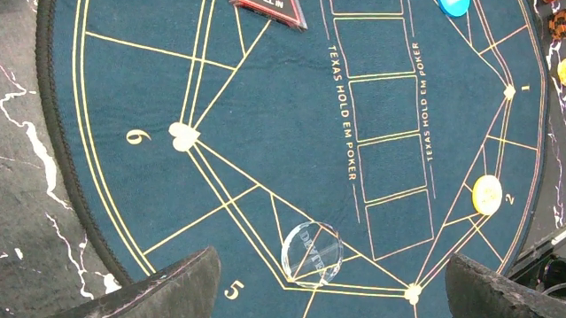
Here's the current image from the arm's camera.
**Question:** left or right of the gripper, the disc @ 486,190?
A) left
B) right
**Answer:** B

**Question:** Along the approach vector, what's the offset from the TCP to the disc @ 486,190?
A) 12.1 cm
B) 24.9 cm
C) 51.3 cm
D) 5.9 cm
**Answer:** B

